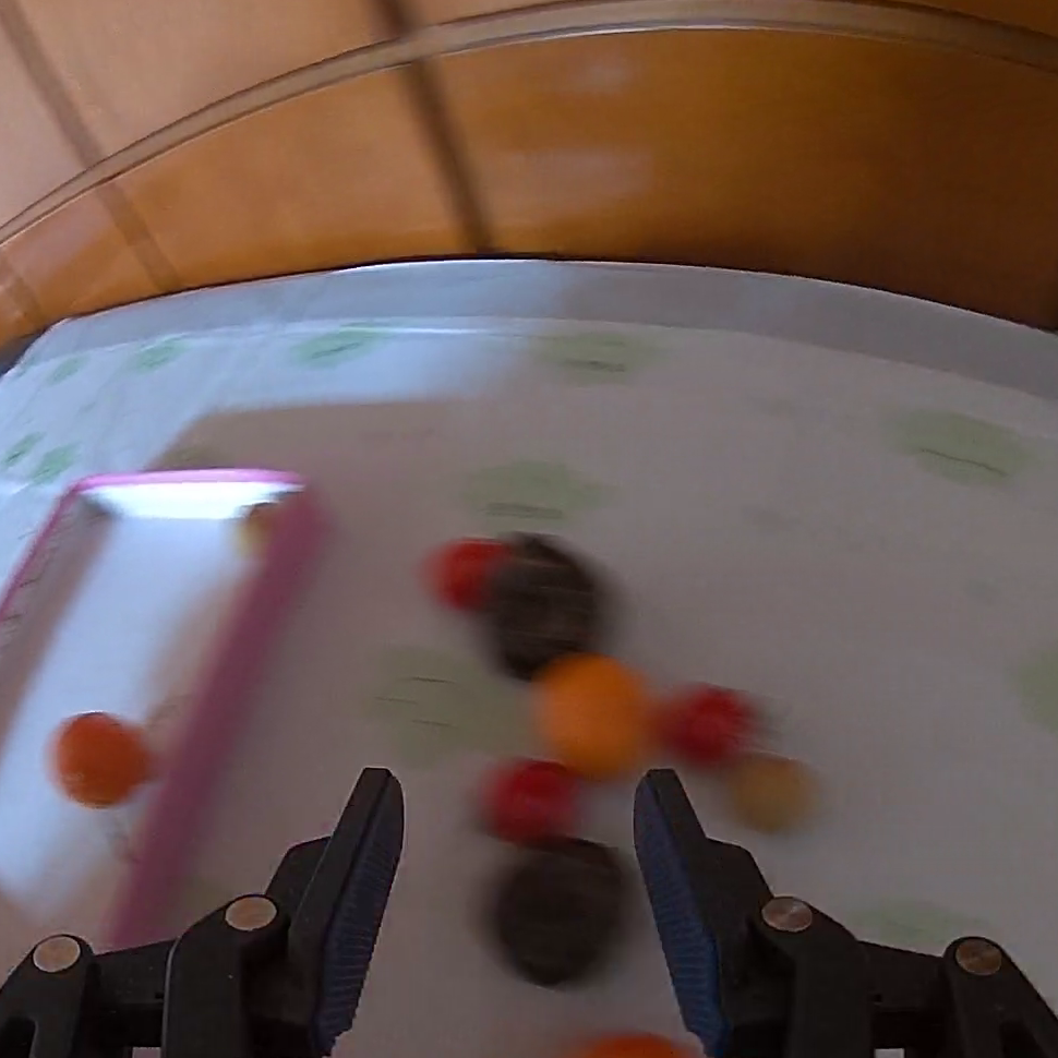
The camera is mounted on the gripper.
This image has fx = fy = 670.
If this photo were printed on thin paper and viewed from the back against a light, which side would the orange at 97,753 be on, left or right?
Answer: right
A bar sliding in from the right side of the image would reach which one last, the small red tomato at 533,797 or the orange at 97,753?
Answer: the orange
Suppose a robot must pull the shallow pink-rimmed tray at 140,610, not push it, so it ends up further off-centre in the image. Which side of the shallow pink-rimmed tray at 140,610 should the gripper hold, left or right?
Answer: left
